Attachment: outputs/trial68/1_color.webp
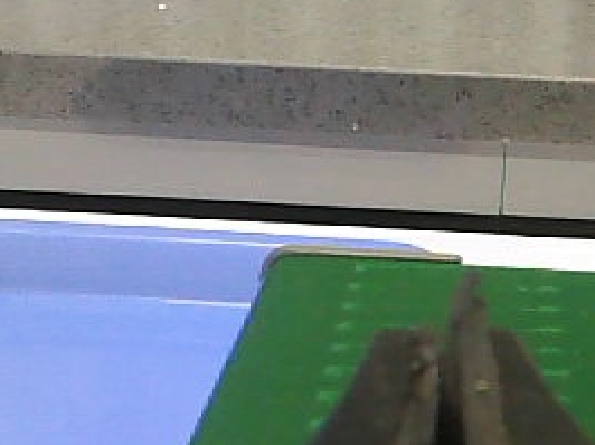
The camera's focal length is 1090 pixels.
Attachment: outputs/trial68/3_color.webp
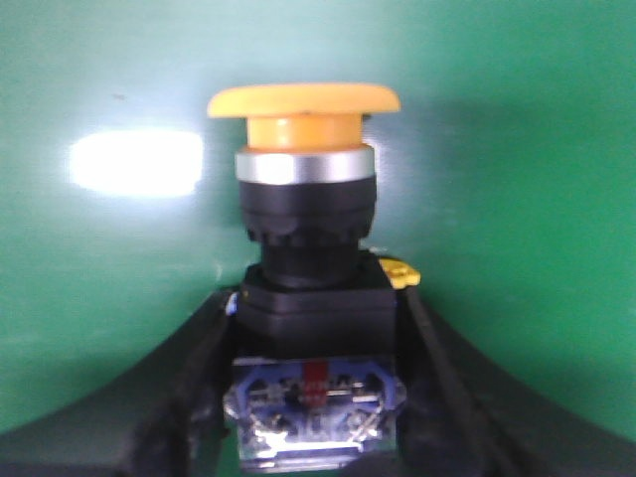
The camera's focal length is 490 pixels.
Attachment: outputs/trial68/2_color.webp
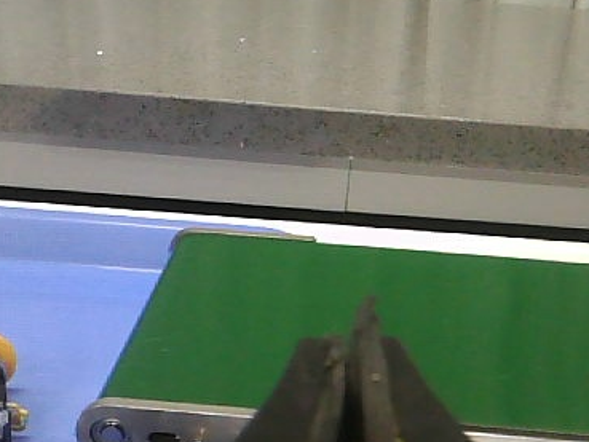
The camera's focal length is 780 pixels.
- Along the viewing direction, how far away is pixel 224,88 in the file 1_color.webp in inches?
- 24.3 inches
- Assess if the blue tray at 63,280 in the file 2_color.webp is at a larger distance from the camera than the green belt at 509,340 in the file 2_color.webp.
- yes
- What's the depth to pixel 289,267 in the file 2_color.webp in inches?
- 16.4 inches
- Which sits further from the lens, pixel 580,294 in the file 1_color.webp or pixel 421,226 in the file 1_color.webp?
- pixel 421,226 in the file 1_color.webp
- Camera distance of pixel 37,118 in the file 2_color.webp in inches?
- 24.1 inches
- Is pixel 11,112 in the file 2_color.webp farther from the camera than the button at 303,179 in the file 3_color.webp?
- yes
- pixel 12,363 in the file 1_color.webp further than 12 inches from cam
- yes
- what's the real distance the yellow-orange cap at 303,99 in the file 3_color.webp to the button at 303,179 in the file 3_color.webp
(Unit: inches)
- 0.6 inches
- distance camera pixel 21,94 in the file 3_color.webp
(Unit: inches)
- 4.6 inches
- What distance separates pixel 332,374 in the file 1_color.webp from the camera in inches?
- 14.8 inches
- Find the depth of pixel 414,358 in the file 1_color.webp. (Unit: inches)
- 4.3 inches
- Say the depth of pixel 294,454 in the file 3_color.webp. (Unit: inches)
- 4.2 inches
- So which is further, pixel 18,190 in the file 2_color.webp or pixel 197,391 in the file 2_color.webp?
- pixel 18,190 in the file 2_color.webp
